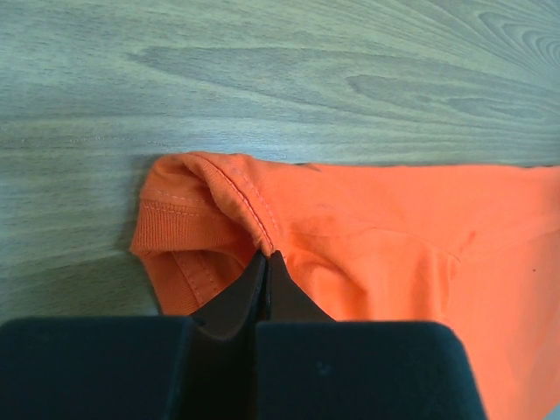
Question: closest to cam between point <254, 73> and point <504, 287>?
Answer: point <254, 73>

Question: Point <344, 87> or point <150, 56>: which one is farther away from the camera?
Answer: point <344, 87>

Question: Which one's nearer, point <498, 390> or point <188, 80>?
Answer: point <188, 80>

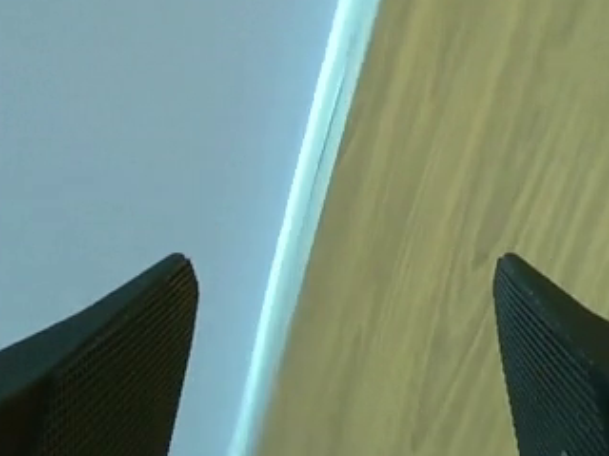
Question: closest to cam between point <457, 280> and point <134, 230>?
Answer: point <457, 280>

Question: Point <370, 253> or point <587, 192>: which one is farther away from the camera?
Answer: point <370, 253>

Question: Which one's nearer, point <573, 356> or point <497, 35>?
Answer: point <573, 356>

